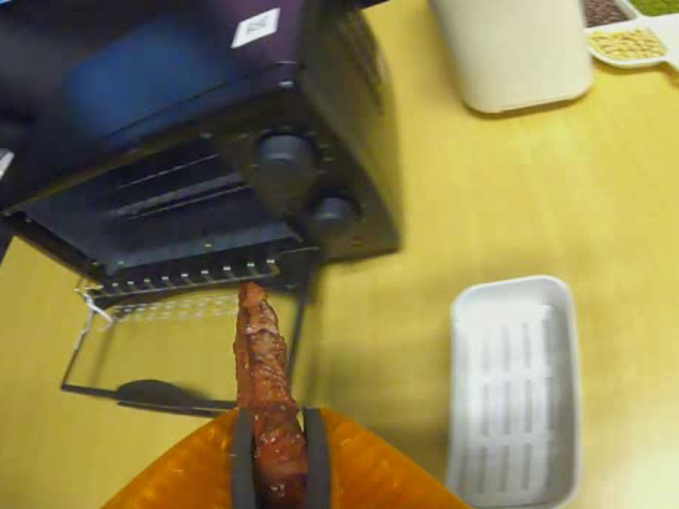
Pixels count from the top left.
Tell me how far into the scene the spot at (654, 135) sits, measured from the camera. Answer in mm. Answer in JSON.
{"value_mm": 316}
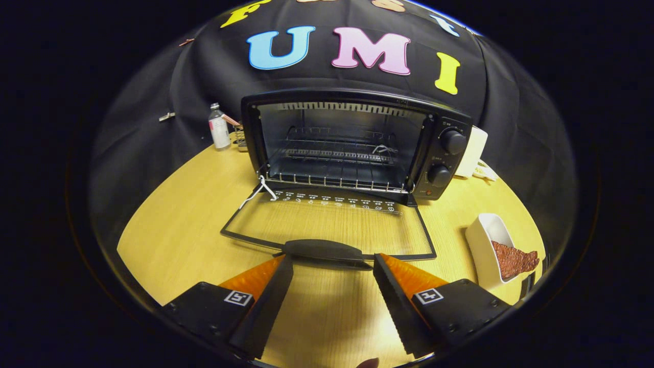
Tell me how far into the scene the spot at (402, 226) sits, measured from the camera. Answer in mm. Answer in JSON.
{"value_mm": 239}
